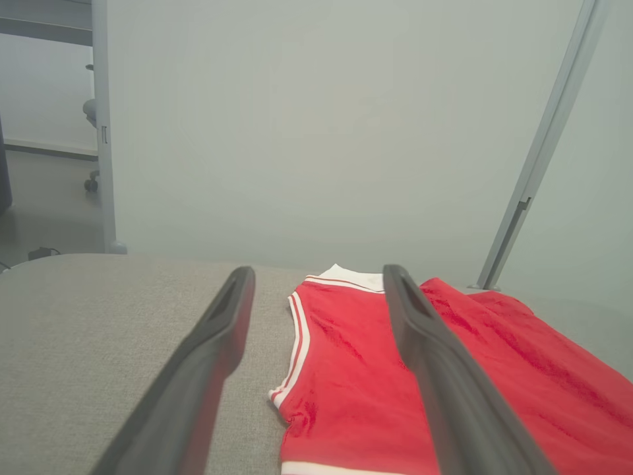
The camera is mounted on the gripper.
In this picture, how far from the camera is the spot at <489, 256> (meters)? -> 0.878
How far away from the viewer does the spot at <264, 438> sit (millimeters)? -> 232
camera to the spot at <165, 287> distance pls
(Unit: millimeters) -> 401
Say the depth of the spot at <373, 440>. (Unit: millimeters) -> 229
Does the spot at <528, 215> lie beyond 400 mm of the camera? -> Yes.
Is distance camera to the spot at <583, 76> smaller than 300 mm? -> No.
